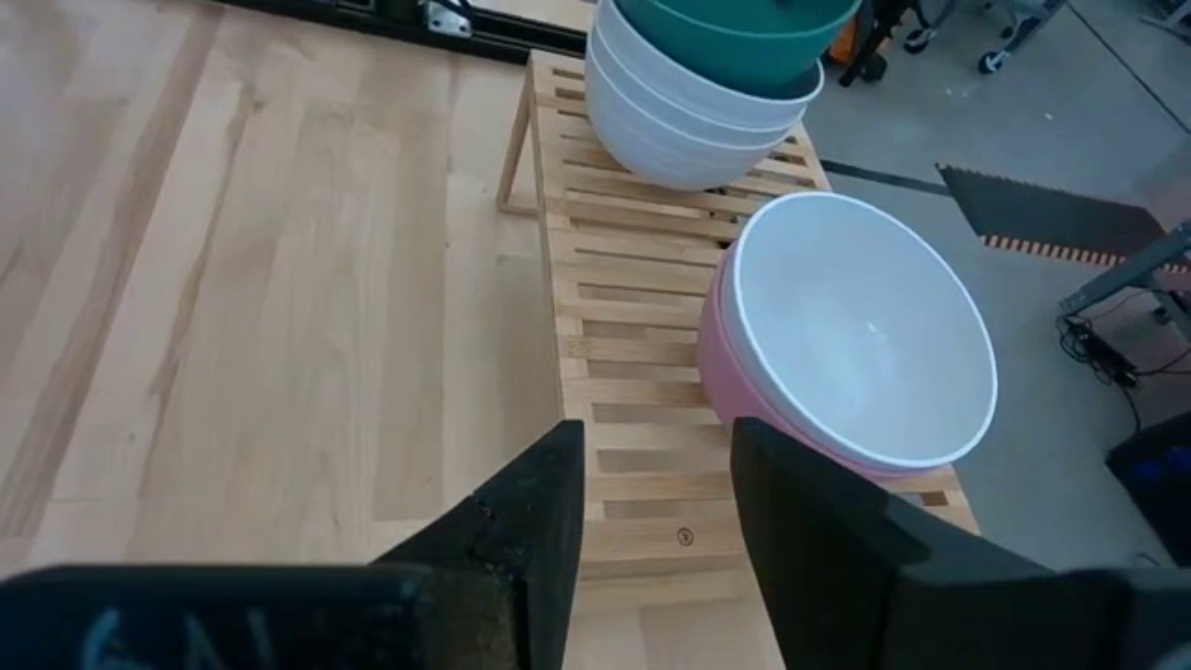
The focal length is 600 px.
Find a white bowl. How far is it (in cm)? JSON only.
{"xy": [853, 324], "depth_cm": 34.2}
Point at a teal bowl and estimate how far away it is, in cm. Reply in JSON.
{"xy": [747, 43], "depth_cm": 31.1}
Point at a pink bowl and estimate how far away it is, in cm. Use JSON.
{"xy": [734, 397], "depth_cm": 28.4}
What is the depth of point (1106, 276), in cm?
228.2
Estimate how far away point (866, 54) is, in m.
2.74
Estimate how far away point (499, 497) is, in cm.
7.2
